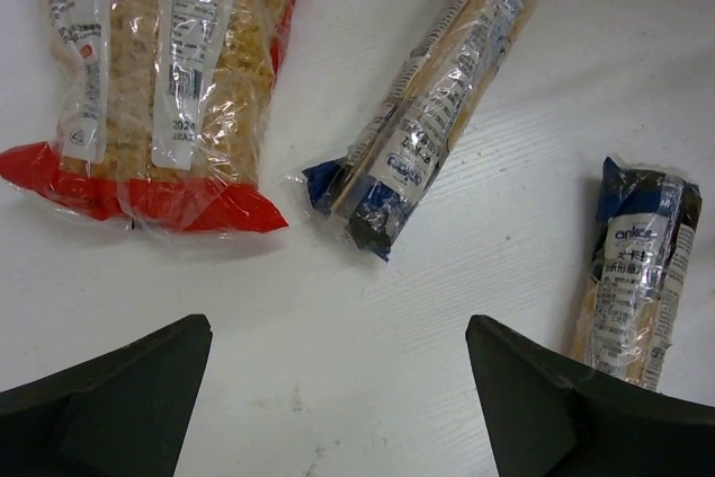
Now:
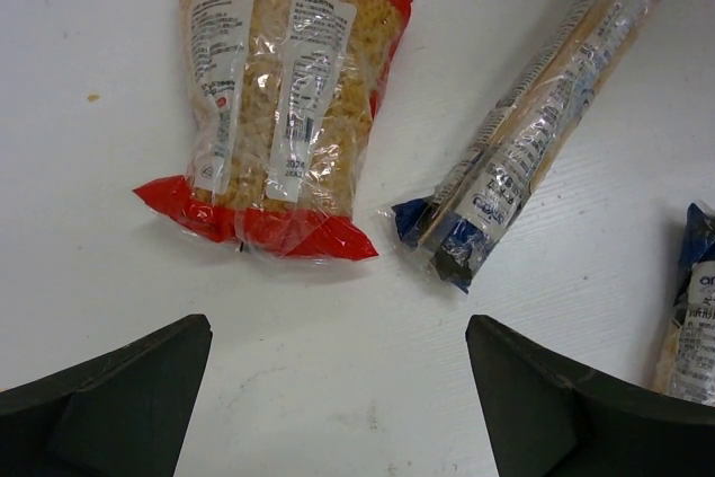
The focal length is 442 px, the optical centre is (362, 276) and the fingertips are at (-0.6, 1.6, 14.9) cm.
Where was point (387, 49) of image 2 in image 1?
out of view
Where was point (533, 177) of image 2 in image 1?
[450, 133]
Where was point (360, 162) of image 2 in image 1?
[263, 122]
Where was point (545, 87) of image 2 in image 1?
[460, 33]
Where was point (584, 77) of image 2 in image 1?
[500, 23]
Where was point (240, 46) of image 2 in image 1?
out of view
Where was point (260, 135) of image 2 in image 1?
[139, 92]
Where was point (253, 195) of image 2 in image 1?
[138, 163]
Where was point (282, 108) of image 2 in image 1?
[162, 58]
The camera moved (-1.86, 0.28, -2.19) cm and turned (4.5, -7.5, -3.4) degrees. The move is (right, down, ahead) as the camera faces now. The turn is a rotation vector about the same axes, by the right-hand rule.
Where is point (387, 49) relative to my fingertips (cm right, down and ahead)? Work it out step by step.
In image 1: out of view, so can't triangulate
Estimated depth ≈ 30.8 cm
Right of the camera ≈ 1.8 cm
Down from the camera ≈ -16.0 cm
From the fingertips = (right, down, depth) - fingertips = (1.8, -16.0, 30.8) - (-0.6, 1.6, 14.9) = (2.4, -17.6, 15.9) cm
Between the fingers? no
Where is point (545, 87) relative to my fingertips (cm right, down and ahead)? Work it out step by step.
In image 1: (460, 33)
Lens distortion: small, but the parallax is too slight for a reliable depth
Estimated depth ≈ 29.0 cm
Right of the camera ≈ 12.2 cm
Down from the camera ≈ -12.6 cm
From the fingertips = (right, down, depth) - fingertips = (12.2, -12.6, 29.0) - (-0.6, 1.6, 14.9) = (12.8, -14.2, 14.1) cm
Between the fingers? no
